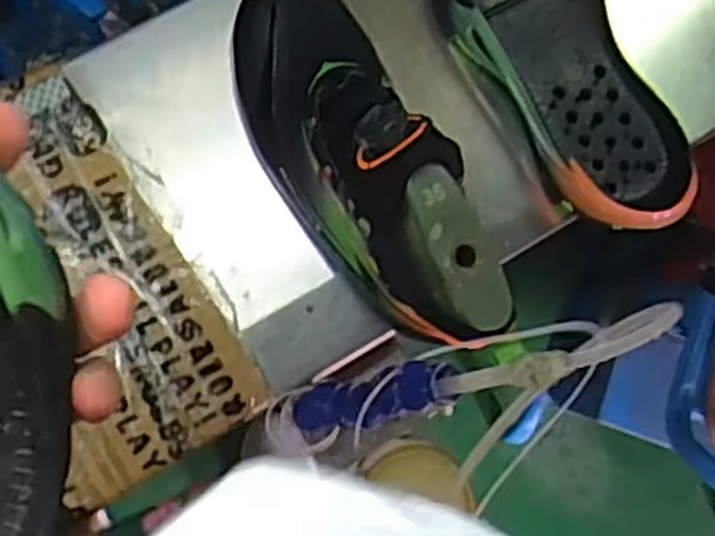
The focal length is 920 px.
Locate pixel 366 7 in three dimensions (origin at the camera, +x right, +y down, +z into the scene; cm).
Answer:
(0.6, -16.4, 57.4)

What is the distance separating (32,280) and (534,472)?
3.927 ft

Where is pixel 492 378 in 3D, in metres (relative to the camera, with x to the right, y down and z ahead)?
(0.061, 0.050, 0.415)

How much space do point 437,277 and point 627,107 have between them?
20.1 cm

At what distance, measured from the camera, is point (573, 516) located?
133.9 cm

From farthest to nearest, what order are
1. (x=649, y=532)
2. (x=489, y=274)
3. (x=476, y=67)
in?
(x=649, y=532), (x=476, y=67), (x=489, y=274)

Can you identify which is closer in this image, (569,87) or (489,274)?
(489,274)

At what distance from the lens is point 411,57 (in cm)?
57.6

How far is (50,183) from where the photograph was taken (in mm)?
538

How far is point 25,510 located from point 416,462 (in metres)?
0.365

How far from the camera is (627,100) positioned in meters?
0.565

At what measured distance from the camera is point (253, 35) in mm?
523

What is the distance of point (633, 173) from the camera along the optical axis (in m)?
0.566

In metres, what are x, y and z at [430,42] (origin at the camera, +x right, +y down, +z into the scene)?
(0.046, -0.143, 0.576)

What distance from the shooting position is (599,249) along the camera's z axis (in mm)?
1171

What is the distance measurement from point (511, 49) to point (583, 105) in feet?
0.187

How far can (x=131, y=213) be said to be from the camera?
54.3 centimetres

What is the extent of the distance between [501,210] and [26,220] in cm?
39.9

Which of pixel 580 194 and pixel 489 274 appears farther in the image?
pixel 580 194

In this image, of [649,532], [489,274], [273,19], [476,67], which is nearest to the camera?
[489,274]

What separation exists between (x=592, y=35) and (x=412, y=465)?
0.290 meters

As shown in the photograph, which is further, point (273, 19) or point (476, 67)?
point (476, 67)

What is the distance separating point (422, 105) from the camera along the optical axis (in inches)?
22.58
